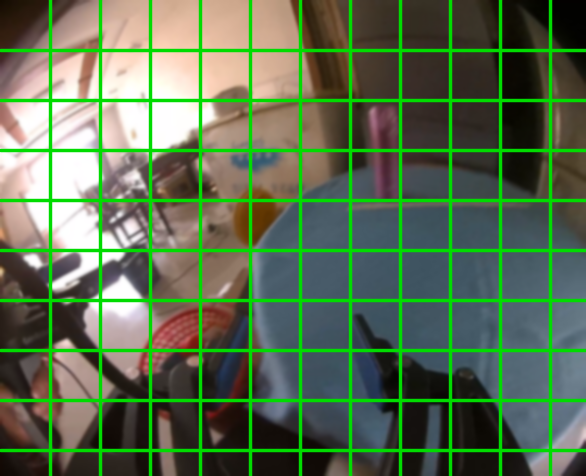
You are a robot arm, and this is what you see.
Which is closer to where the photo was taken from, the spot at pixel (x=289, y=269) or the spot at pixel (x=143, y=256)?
The spot at pixel (x=289, y=269)
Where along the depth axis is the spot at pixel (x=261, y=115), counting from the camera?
1.003 meters
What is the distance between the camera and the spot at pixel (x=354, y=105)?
1.049 meters
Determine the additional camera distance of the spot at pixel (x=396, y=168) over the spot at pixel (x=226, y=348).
0.300 meters
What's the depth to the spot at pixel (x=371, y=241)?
0.344 meters
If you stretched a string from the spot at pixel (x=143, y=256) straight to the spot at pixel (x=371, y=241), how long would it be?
1.510 meters
